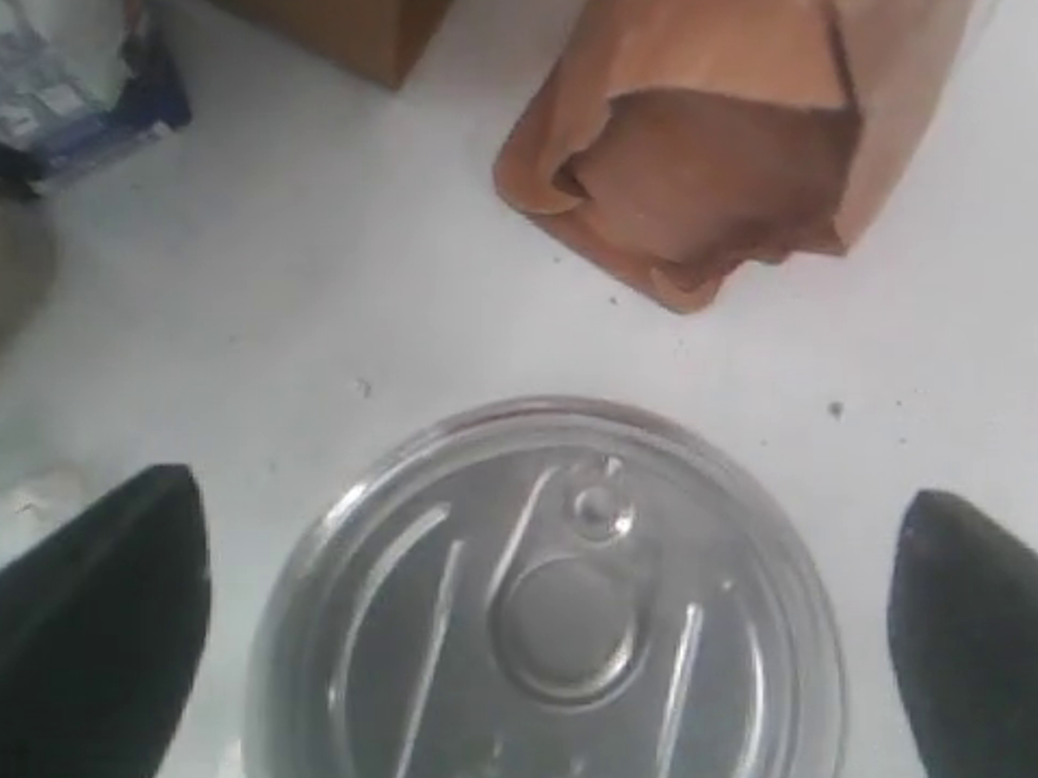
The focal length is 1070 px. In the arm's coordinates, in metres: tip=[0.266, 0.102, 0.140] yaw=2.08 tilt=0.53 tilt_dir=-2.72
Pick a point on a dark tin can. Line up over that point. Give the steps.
Dark tin can: at (551, 642)
Going straight down, the gripper lands at: (553, 586)
Error right in the image: about 0.000 m
Error up in the image: about -0.007 m
Image right, in the arm's axes = (cos(yaw), sin(yaw)) = (cos(2.08), sin(2.08)) = (-0.487, 0.873)
Image up, in the arm's axes = (-sin(yaw), cos(yaw)) = (-0.873, -0.487)
Move = error right * image right + error up * image up = 0.000 * (-0.487, 0.873) + (-0.007) * (-0.873, -0.487) = (0.006, 0.003) m
Target = tip + move = (0.266, 0.102) + (0.006, 0.003) = (0.272, 0.105) m
Length of the move = sqrt(0.006^2 + 0.003^2) = 0.007 m
Lined up already (within 0.02 m)? 0.007 < 0.02, so yes
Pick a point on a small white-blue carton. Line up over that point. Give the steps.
Small white-blue carton: at (29, 31)
Going straight down, the gripper lands at: (553, 586)
Error right in the image: about -0.089 m
Error up in the image: about 0.090 m
Image right, in the arm's axes = (cos(yaw), sin(yaw)) = (cos(2.08), sin(2.08)) = (-0.487, 0.873)
Image up, in the arm's axes = (-sin(yaw), cos(yaw)) = (-0.873, -0.487)
Move = error right * image right + error up * image up = -0.089 * (-0.487, 0.873) + 0.090 * (-0.873, -0.487) = (-0.035, -0.122) m
Target = tip + move = (0.266, 0.102) + (-0.035, -0.122) = (0.231, -0.020) m
Length of the move = sqrt((-0.035)^2 + (-0.122)^2) = 0.127 m
Lined up already (within 0.02 m)? 0.127 >= 0.02, so no
